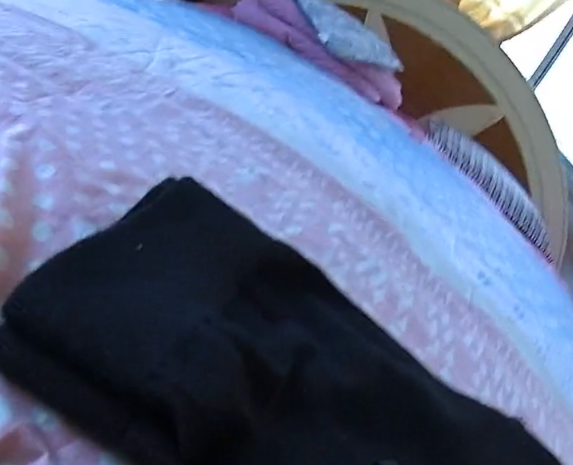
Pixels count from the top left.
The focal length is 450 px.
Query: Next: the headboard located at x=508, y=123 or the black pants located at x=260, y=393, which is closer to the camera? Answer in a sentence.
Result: From the camera's viewpoint, the closer of the headboard located at x=508, y=123 and the black pants located at x=260, y=393 is the black pants.
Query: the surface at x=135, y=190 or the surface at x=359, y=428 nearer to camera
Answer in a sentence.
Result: Depth-wise, of the surface at x=135, y=190 and the surface at x=359, y=428, the nearer is the surface at x=359, y=428.
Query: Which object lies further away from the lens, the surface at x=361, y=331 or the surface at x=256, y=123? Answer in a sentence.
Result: As for the surface at x=361, y=331 and the surface at x=256, y=123, the farther away is the surface at x=256, y=123.
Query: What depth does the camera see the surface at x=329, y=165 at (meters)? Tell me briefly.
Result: The surface at x=329, y=165 is at a depth of 0.443 meters.
